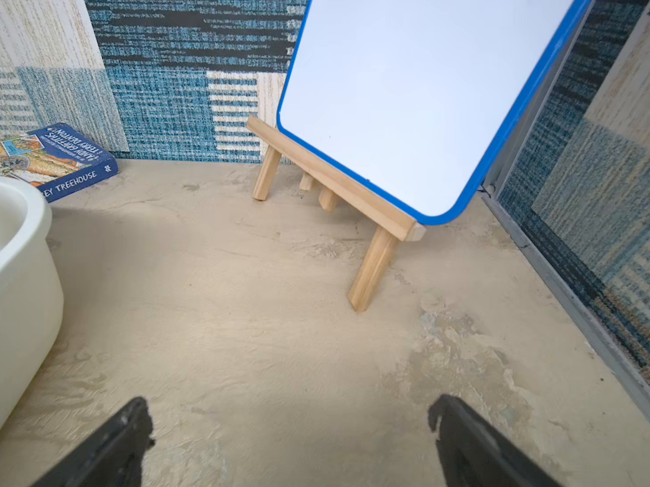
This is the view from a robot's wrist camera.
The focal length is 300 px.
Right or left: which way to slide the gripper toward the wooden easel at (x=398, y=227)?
It's right for the wooden easel at (x=398, y=227).
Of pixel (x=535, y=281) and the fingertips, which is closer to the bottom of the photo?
The fingertips are closer to the bottom edge than pixel (x=535, y=281).
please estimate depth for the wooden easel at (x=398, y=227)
The camera is 190 mm from the wooden easel at (x=398, y=227).
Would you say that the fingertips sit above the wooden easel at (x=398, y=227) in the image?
No.
